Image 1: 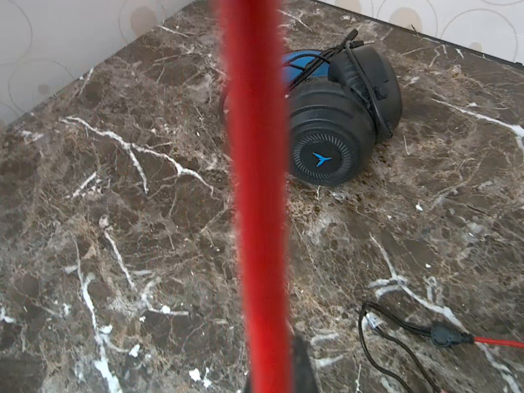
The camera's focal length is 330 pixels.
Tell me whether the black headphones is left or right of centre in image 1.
Right
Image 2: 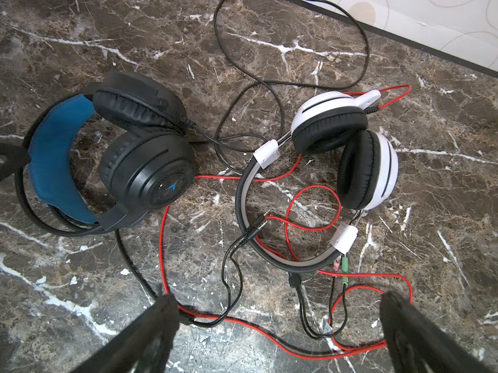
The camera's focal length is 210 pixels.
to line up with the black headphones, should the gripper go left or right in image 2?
Left
